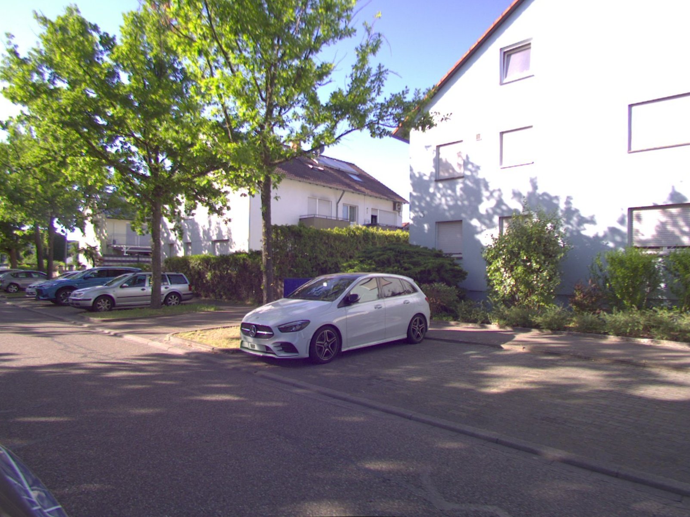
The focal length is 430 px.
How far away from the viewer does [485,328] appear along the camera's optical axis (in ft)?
36.0

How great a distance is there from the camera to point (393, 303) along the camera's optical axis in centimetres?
869

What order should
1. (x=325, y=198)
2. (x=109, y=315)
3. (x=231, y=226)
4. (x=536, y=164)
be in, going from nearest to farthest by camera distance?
(x=536, y=164) < (x=109, y=315) < (x=231, y=226) < (x=325, y=198)

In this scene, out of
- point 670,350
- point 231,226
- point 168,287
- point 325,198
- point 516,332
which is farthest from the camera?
point 325,198

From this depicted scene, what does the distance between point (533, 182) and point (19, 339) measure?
14.2 metres

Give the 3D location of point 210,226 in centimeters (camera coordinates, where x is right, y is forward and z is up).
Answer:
(-816, 2646, 190)

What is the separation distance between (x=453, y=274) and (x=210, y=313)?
28.2 ft

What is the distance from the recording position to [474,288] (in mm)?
14342

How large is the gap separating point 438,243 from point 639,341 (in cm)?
763

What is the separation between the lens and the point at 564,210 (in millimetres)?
12458

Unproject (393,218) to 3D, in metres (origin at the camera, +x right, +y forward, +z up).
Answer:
(3.79, 33.33, 3.04)

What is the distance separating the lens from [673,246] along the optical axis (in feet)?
35.4

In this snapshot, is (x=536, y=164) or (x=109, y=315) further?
(x=109, y=315)

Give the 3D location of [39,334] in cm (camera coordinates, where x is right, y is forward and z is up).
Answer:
(-757, 1095, -184)

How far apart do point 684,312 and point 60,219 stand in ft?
99.4

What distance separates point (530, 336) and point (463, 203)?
6.18 metres

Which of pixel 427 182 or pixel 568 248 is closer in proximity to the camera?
pixel 568 248

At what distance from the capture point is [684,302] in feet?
34.3

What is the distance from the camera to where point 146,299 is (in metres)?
17.0

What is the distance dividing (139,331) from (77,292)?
20.2 ft

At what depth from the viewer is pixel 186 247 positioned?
28933 millimetres

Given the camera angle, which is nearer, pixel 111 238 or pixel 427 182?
pixel 427 182

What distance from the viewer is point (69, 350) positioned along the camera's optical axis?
8631 mm
